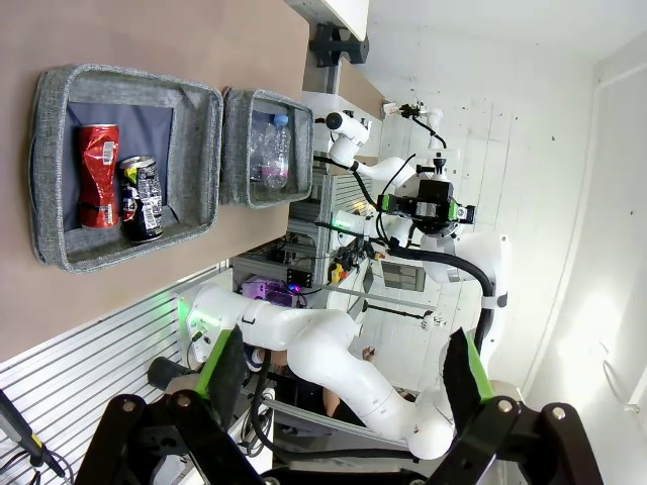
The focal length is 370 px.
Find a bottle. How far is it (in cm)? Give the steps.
Location: (275, 166)
Endpoints: (273, 189), (279, 114)
Apparent size = √((279 − 273)² + (189 − 114)²) = 75 px
Real size ≈ 18.1 cm
Depth = focal length × real size ÷ apparent size = 370 × 18.1 ÷ 75 = 89.3 cm
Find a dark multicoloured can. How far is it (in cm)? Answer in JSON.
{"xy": [137, 171], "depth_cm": 42.4}
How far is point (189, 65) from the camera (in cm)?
51.5
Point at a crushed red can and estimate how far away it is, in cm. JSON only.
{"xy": [97, 138], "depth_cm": 34.7}
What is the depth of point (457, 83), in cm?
312.1
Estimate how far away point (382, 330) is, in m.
3.901
